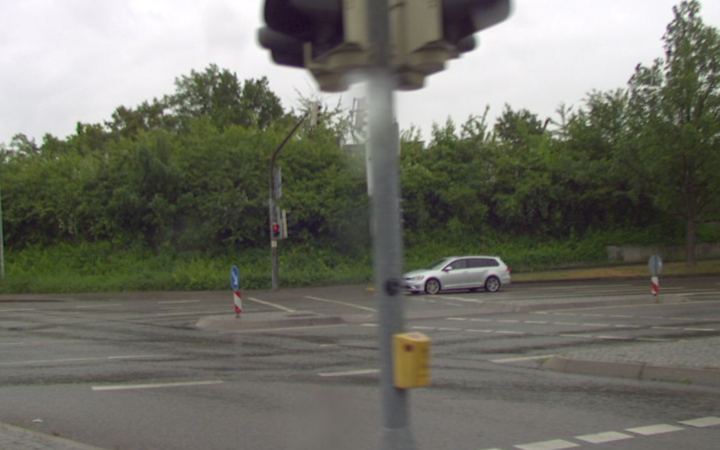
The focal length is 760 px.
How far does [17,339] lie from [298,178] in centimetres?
2618

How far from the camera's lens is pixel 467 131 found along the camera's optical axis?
43.0 meters

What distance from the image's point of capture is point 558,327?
16.2 metres

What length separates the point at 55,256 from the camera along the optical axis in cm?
3993

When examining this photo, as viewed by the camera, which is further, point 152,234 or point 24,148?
point 24,148

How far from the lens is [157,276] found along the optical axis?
3553cm

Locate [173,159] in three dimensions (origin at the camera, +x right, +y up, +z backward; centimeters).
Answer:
(-960, 327, -3867)

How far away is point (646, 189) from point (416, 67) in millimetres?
42665

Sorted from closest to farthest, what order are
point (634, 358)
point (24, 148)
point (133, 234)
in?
point (634, 358) → point (133, 234) → point (24, 148)

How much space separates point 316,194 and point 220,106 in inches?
536

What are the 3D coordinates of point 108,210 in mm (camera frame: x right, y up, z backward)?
(-13494, 751, -39963)

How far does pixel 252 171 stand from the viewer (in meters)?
40.7

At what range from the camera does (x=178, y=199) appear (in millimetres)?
39190

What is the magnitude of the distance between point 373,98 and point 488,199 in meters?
41.3

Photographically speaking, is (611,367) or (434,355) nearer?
(611,367)

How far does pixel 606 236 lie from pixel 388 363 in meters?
33.0

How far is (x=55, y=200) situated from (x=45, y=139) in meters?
17.0

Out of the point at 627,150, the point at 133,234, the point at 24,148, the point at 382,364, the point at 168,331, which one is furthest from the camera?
the point at 24,148

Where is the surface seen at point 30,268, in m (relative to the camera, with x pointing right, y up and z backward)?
(-17.78, -2.27, -39.78)

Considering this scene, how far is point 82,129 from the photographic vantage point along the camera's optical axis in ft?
191

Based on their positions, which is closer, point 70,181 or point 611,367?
point 611,367

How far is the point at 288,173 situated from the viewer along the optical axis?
40.9 meters

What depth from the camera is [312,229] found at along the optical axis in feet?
136
